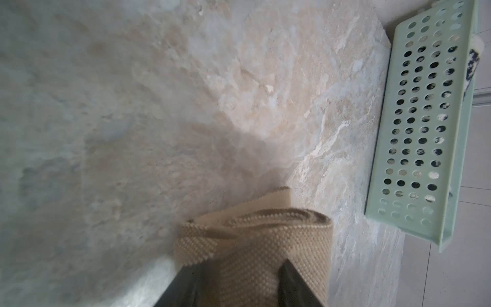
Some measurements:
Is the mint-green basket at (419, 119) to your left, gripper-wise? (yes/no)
no

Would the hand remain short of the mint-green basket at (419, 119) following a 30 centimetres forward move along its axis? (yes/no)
no

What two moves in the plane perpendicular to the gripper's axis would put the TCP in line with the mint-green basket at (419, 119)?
25.6 centimetres to the right, 2.5 centimetres up

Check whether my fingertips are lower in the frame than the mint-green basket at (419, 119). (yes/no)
yes

